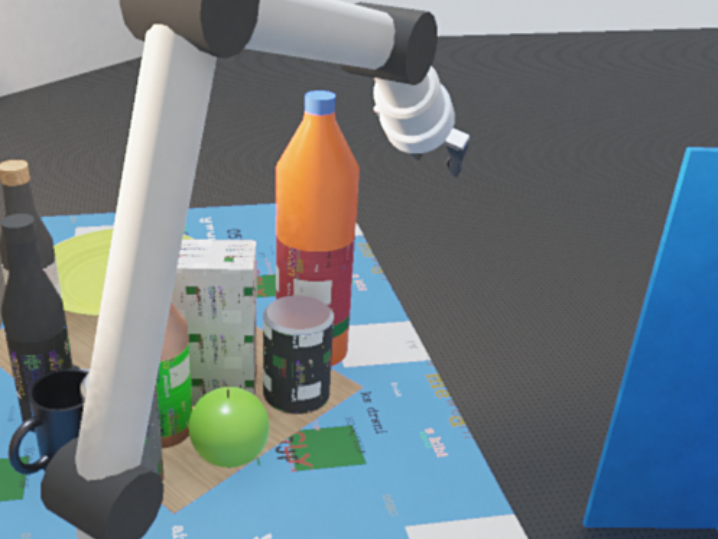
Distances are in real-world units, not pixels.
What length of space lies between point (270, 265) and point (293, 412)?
1.112 ft

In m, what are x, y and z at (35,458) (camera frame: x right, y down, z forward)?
(-0.323, 0.189, 0.774)

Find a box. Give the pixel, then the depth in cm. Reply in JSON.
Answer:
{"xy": [218, 312], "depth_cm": 80.5}

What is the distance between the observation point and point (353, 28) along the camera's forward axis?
54.2cm

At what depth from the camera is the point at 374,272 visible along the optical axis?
114.9cm

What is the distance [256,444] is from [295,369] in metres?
0.099

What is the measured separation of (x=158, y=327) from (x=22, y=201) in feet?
1.506

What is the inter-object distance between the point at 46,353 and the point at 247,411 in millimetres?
206

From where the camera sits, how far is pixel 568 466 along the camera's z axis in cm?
188.7

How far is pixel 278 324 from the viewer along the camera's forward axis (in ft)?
2.674

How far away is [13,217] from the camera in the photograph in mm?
725

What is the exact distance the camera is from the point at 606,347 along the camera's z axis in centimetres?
232.6

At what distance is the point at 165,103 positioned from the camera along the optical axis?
1.423 ft

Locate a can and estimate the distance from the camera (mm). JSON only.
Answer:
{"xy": [296, 354], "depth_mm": 820}

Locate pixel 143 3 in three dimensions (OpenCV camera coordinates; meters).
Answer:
(-0.115, -0.142, 0.427)

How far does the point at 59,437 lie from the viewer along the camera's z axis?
2.375 ft

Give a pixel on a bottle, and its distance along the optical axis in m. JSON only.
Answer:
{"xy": [318, 216], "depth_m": 0.841}
